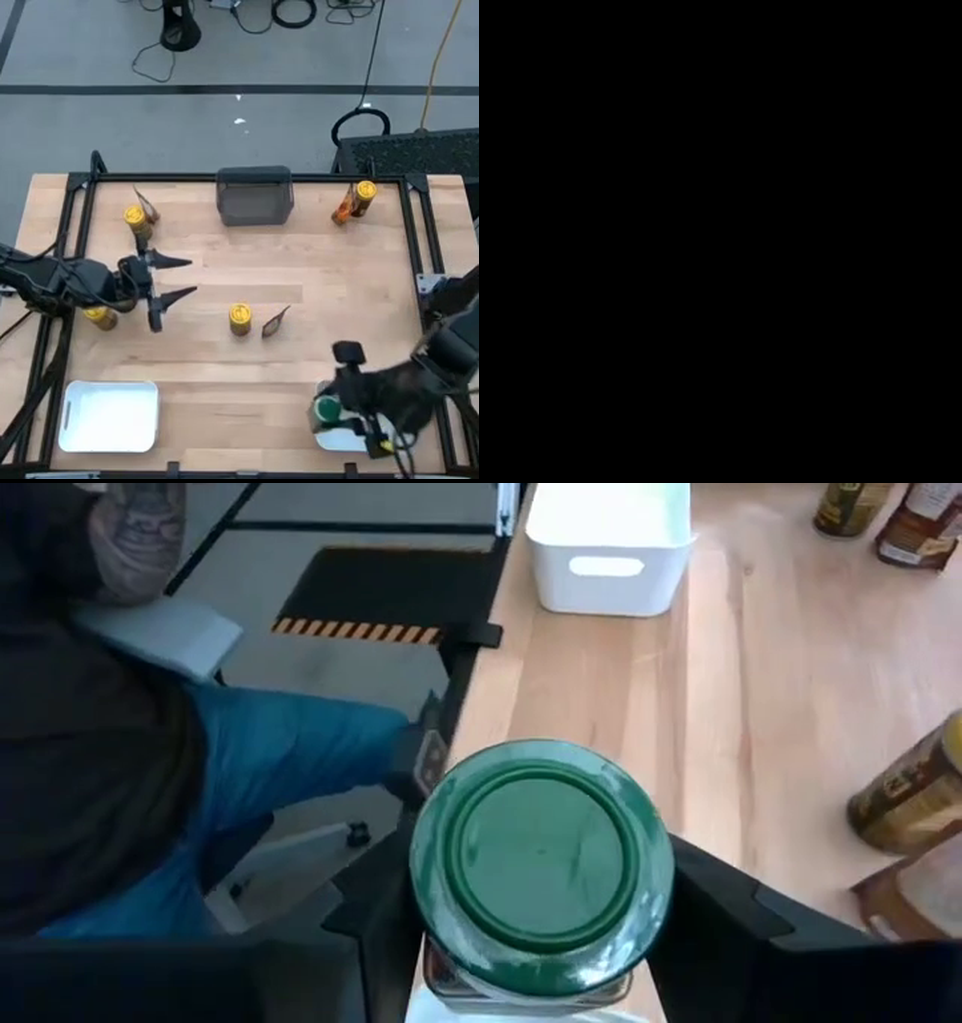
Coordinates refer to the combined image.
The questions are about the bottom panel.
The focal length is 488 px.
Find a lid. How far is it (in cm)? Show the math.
Location: (541, 854)
Opposite edges: (410, 872), (673, 872)
Size in pixels = 673 − 410 = 263 px
Physical size ≈ 4.2 cm
Distance from the camera = focal length × physical size ÷ size in pixels = 488 × 4.2 ÷ 263 = 7.8 cm
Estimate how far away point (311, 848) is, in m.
1.183
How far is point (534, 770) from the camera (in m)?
0.085
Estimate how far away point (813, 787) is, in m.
0.344
